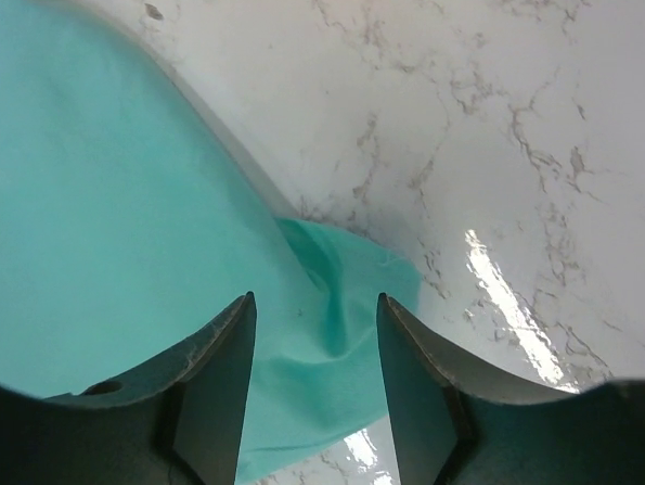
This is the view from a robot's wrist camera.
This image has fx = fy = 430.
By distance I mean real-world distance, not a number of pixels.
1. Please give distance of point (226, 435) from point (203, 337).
About 24 millimeters
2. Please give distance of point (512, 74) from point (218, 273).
About 171 millimeters
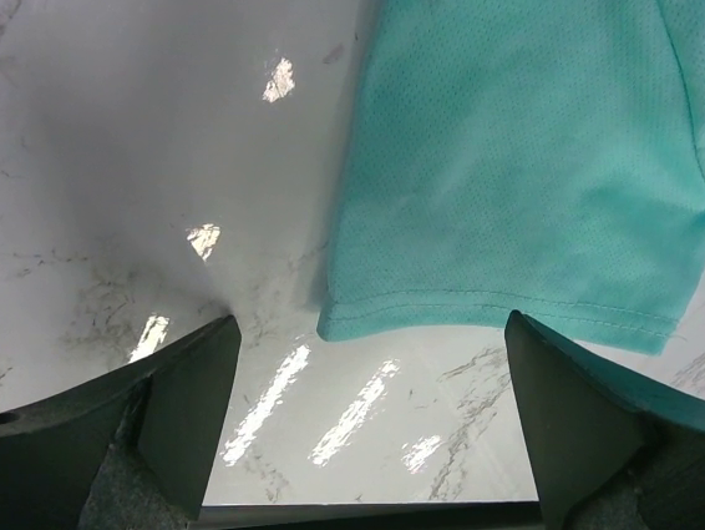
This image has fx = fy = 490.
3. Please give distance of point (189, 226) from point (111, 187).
About 21 millimeters
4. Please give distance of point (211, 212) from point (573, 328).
About 165 millimeters
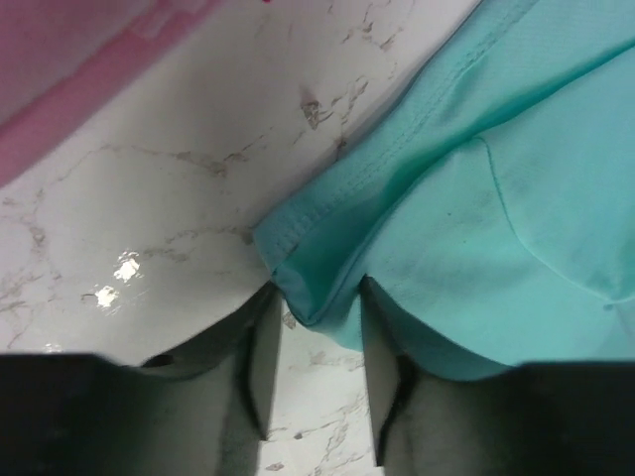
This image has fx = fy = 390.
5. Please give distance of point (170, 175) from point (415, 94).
About 85 millimeters
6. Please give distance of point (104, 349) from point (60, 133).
About 76 millimeters
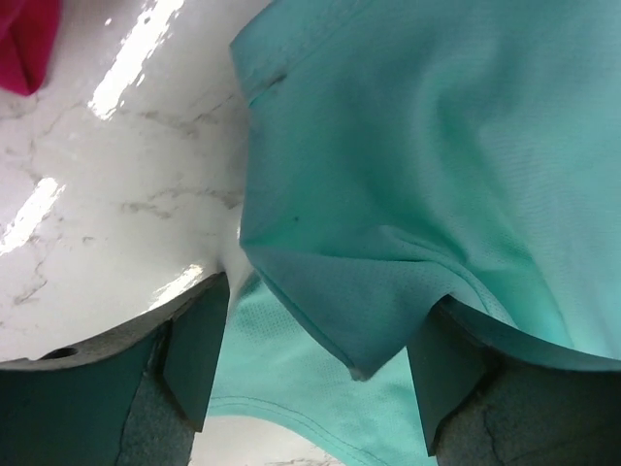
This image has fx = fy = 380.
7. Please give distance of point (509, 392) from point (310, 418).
About 168 millimeters
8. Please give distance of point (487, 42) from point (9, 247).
About 171 millimeters
